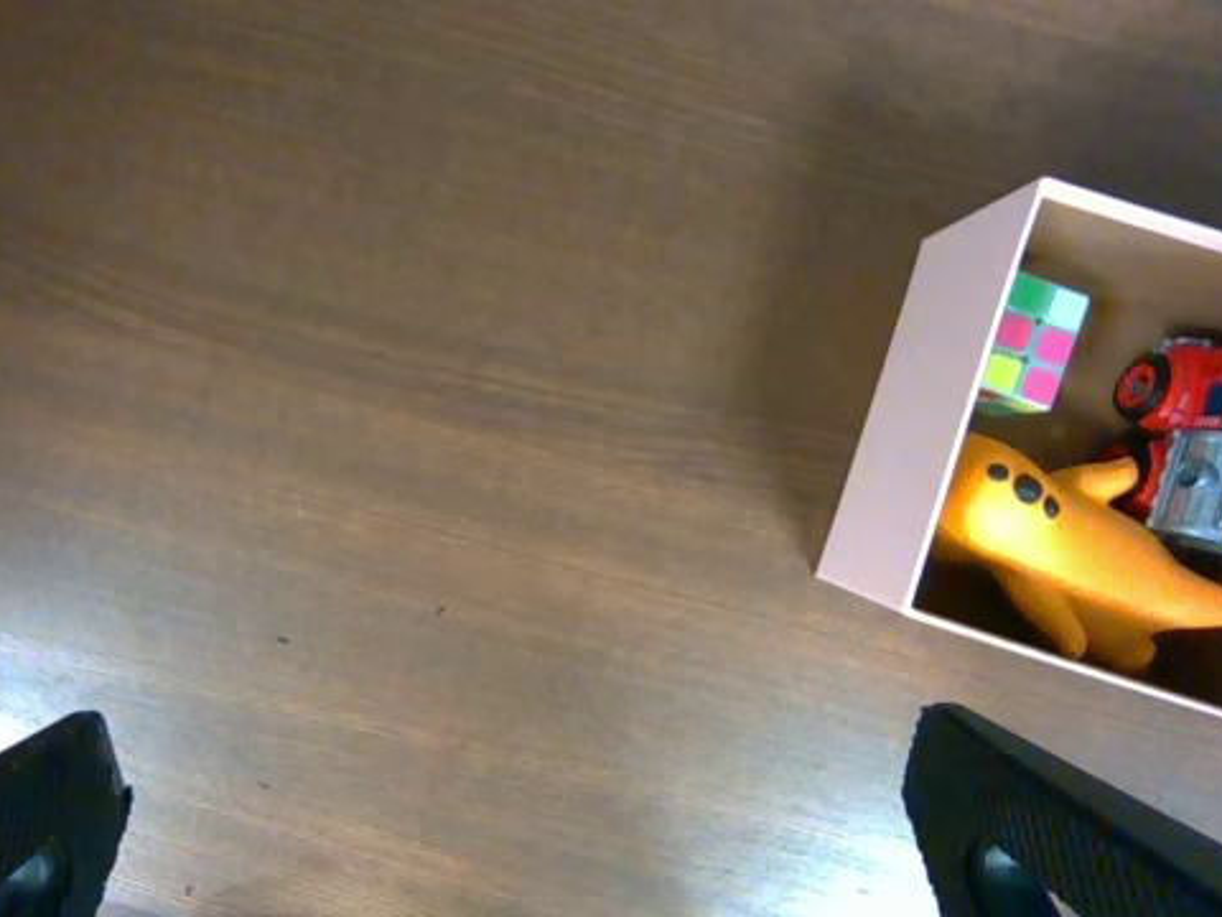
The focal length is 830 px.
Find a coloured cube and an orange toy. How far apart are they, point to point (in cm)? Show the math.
Coloured cube: at (1045, 309), depth ≈ 37.5 cm
Orange toy: at (1085, 569), depth ≈ 36.4 cm
Difference across the image ≈ 11.8 cm
Depth difference = 37.5 - 36.4 = 1.1 cm
Distance = sqrt(difference across the image^2 + depth difference^2) = sqrt(11.8^2 + 1.1^2) = 11.9 cm
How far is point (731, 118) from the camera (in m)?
0.435
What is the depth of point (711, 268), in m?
0.435
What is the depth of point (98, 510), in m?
0.437
